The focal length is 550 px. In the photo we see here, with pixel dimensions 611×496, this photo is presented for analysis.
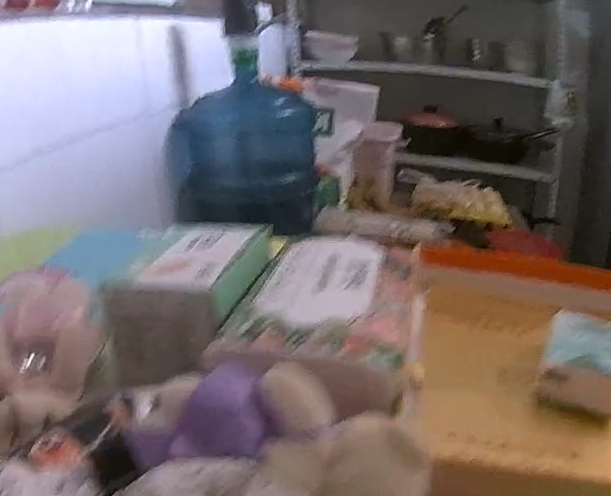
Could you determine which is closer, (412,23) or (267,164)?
(267,164)

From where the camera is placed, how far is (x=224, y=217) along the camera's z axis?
1101mm

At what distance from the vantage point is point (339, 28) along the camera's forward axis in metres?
2.180

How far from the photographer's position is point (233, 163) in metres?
1.057

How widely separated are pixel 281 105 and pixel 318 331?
2.830 feet

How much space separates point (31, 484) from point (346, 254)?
20.7 cm

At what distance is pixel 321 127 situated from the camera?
4.611 ft

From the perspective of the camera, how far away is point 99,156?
0.789 meters

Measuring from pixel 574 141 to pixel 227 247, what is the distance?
215.2cm

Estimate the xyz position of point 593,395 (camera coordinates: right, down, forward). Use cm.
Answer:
(15.4, 6.5, 25.0)

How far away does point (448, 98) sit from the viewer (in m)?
2.176

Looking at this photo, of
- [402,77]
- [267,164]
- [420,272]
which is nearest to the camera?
[420,272]

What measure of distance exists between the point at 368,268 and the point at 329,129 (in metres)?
1.161

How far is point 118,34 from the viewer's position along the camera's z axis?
0.829 meters

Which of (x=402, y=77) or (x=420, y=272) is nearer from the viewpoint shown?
(x=420, y=272)

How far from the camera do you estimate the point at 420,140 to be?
6.623 ft

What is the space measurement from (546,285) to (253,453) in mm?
295

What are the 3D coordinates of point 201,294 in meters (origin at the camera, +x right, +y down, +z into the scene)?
(-0.049, 0.022, 0.255)

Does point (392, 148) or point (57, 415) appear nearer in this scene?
point (57, 415)

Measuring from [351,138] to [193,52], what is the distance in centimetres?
47.2

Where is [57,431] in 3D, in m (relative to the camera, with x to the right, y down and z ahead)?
(-0.093, 0.068, 0.182)

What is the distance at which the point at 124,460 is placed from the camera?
7.30 inches

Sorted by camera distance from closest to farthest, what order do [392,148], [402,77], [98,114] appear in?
[98,114] < [392,148] < [402,77]
